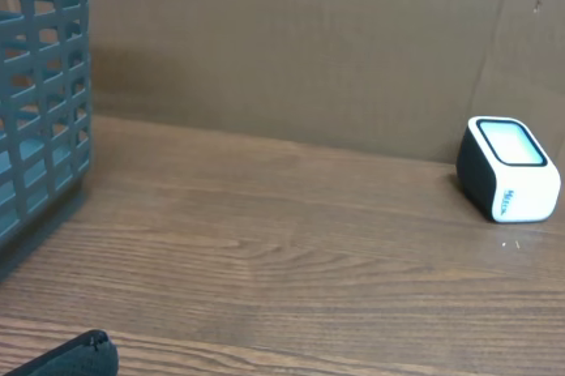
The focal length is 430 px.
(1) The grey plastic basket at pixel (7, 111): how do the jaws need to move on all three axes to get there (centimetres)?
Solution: left 21.9 cm; up 0.6 cm; forward 20.3 cm
